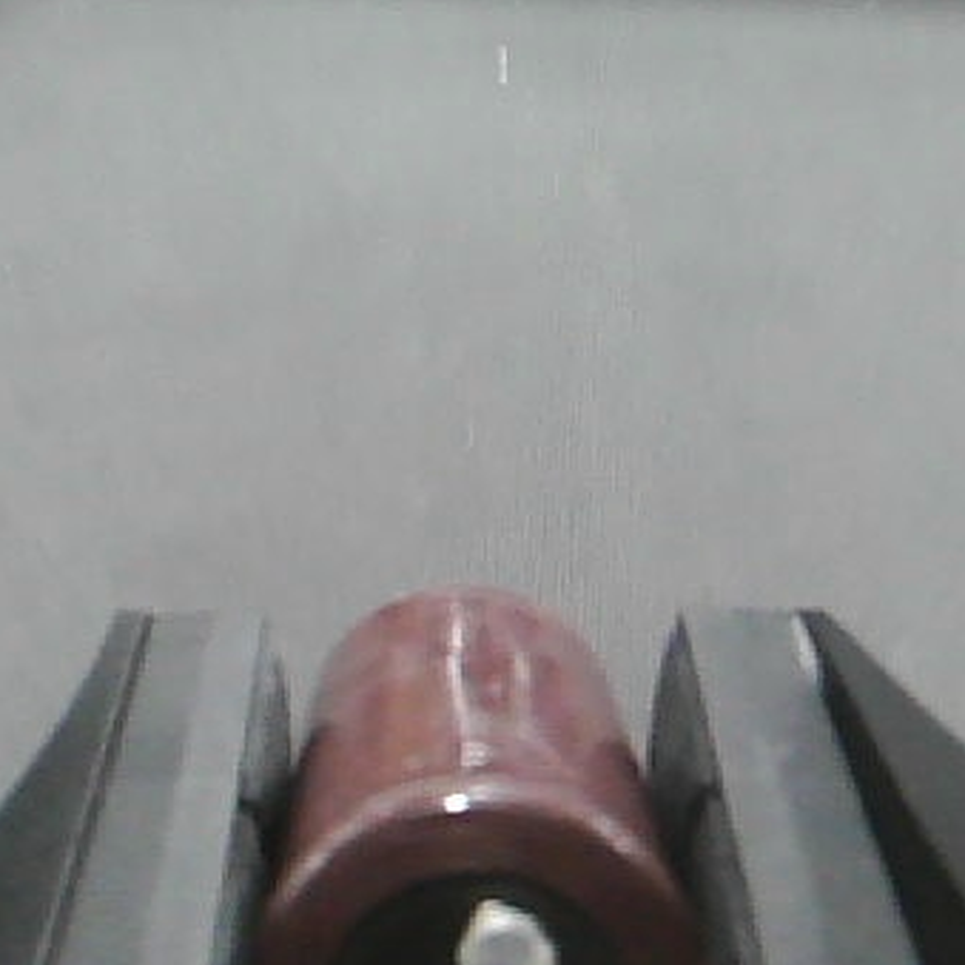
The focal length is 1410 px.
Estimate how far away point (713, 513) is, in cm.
47.4
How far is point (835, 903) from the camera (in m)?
0.081
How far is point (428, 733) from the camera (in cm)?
10.1
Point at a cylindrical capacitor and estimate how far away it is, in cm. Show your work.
Position in the image: (473, 903)
Endpoints: (288, 825), (650, 825)
Span in pixels = 650 - 288 = 362 px
True span ≈ 2.4 cm
Distance = focal length · true span / span in pixels = 1410 · 2.4 / 362 = 9.3 cm
